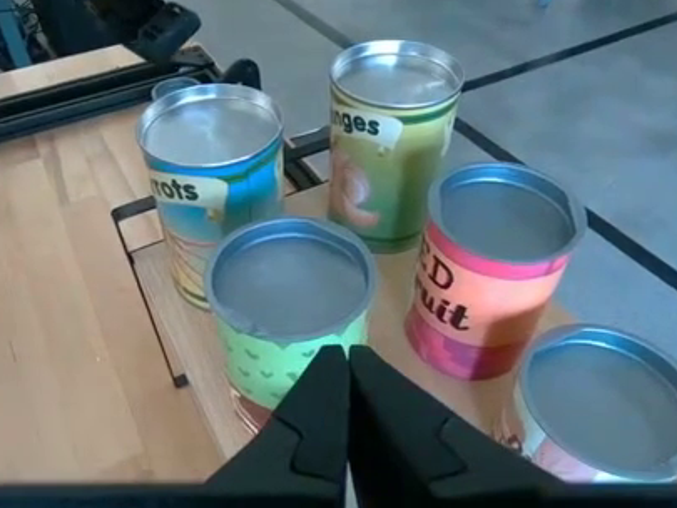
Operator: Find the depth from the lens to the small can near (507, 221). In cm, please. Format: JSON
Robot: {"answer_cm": 23.1}
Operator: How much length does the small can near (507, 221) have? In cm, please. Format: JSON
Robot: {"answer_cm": 10.2}
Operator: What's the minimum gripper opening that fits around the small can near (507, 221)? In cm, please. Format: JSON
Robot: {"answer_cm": 5.9}
